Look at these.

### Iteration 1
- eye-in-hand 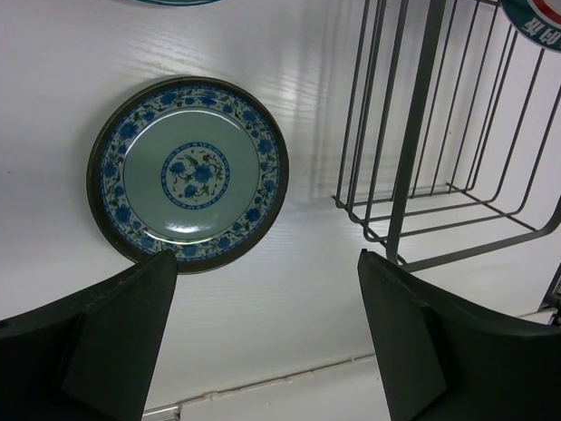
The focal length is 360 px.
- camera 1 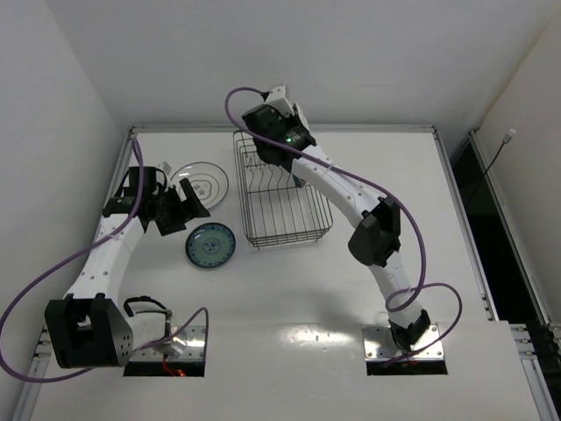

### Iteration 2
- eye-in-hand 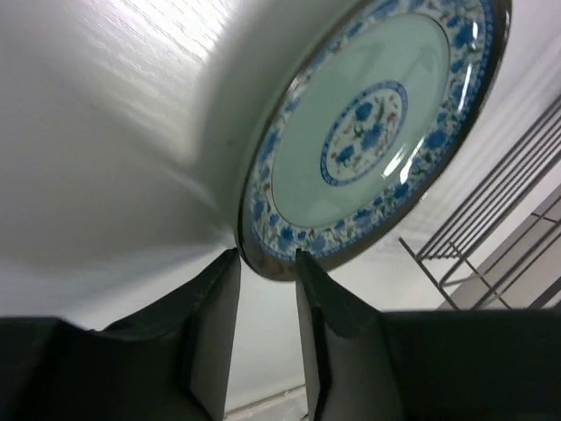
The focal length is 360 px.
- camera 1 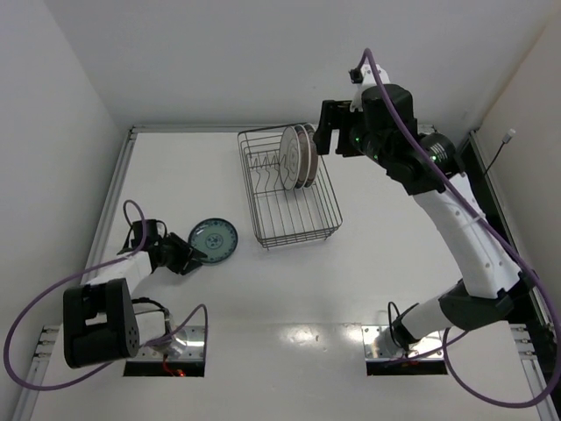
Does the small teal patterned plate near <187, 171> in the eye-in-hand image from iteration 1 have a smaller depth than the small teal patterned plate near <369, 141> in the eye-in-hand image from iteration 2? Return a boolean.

False

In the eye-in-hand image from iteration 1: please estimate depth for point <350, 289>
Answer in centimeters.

41.6 cm.

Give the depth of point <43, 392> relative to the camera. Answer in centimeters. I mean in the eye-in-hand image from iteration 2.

3.0 cm.

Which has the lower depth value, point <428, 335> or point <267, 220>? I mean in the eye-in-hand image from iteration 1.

Point <428, 335>.

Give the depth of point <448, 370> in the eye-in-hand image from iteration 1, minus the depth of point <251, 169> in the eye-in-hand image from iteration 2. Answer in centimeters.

-5.1 cm.

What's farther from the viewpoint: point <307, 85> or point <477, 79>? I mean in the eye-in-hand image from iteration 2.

Point <477, 79>.

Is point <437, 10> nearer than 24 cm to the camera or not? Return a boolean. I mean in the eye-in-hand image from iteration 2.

True

